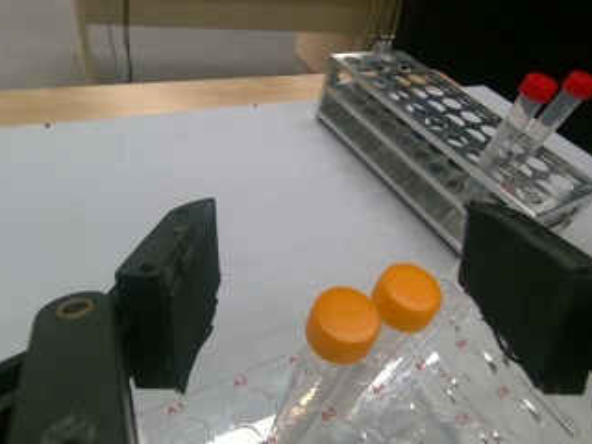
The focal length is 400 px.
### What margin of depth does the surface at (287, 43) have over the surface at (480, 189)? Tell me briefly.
Along the optical axis, the surface at (287, 43) is offset behind the surface at (480, 189) by 2258mm.

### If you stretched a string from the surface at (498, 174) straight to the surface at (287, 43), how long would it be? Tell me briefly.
The real-world distance between the surface at (498, 174) and the surface at (287, 43) is approximately 2528mm.

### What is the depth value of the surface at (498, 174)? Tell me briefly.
The camera is separated from the surface at (498, 174) by 287mm.

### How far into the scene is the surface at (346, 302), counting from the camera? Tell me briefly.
The z-distance from the camera to the surface at (346, 302) is 120mm.

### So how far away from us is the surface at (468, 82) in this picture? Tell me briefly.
The camera sees the surface at (468, 82) at a depth of 1360mm.

